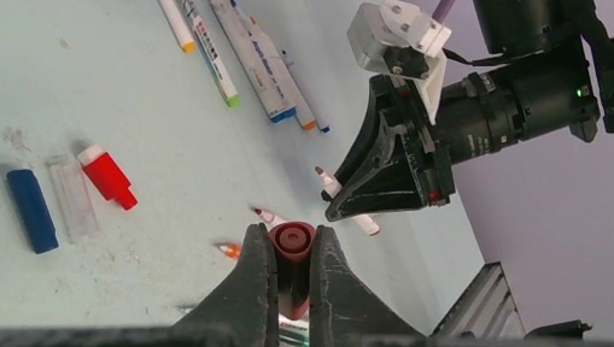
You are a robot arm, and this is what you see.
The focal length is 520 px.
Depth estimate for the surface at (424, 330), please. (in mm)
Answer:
Roughly 547 mm from the viewpoint.
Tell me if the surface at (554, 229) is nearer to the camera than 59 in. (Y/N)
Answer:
Y
